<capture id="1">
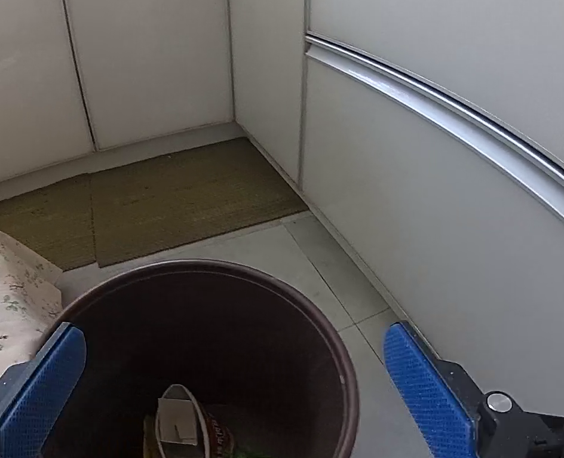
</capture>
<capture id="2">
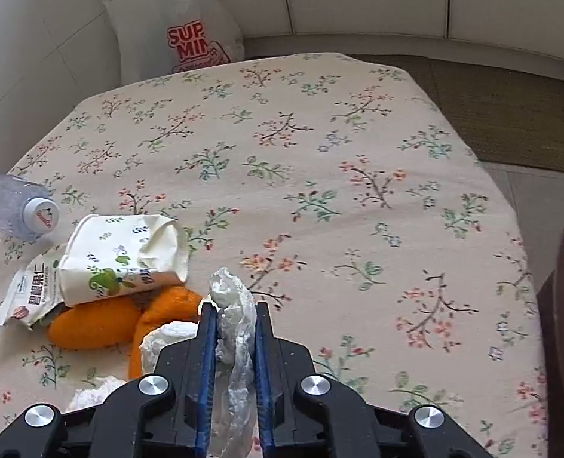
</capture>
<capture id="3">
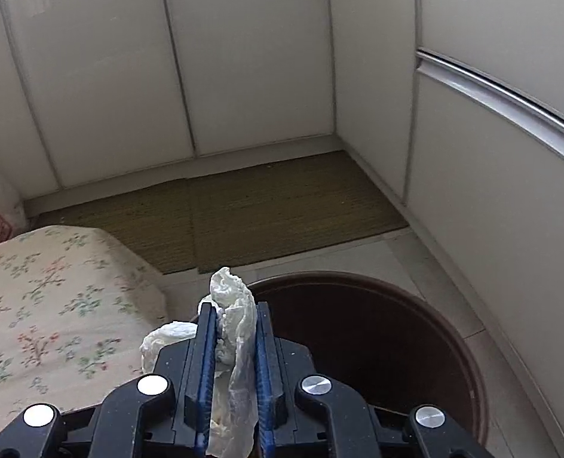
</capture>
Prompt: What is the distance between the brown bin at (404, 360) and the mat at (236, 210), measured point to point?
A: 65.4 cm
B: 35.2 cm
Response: A

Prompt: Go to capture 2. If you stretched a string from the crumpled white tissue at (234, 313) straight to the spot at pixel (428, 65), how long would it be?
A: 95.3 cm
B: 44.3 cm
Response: A

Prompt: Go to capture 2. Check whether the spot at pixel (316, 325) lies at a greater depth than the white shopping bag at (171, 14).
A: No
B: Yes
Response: A

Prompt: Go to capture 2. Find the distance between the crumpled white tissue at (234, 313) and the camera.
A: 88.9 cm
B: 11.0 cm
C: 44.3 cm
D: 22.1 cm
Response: B

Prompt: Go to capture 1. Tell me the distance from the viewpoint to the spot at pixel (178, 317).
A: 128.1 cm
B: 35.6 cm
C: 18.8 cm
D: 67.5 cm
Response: B

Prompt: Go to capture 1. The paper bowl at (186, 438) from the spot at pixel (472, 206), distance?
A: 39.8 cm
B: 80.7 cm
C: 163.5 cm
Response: A

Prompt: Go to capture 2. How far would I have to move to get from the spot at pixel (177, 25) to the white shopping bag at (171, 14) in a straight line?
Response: 2.9 cm

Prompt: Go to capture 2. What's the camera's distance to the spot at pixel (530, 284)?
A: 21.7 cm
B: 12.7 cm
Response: A

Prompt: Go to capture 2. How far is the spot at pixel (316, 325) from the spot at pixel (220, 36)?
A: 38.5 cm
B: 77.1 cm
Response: B

